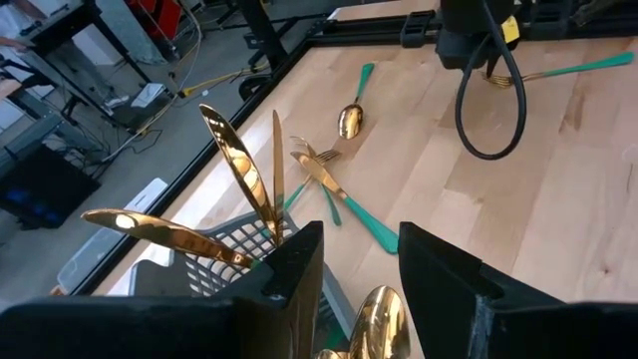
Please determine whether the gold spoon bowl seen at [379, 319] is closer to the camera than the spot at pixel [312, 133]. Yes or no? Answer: yes
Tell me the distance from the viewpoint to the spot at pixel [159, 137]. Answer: 279.8 centimeters
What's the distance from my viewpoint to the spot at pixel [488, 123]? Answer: 42.4 centimeters
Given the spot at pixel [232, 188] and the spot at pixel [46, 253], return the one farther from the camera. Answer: the spot at pixel [46, 253]
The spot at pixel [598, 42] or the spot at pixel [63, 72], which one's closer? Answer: the spot at pixel [598, 42]
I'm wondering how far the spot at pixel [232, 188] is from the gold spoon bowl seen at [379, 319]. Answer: 41.5 centimeters
